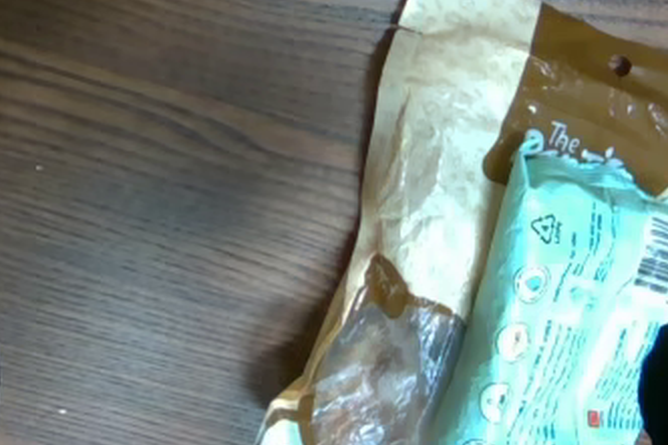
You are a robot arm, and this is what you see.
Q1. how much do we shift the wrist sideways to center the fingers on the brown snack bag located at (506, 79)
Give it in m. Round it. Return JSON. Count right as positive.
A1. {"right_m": 0.07}

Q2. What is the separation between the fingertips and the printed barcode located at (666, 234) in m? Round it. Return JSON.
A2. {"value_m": 0.17}

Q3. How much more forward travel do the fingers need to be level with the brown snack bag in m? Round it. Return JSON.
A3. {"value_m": 0.13}

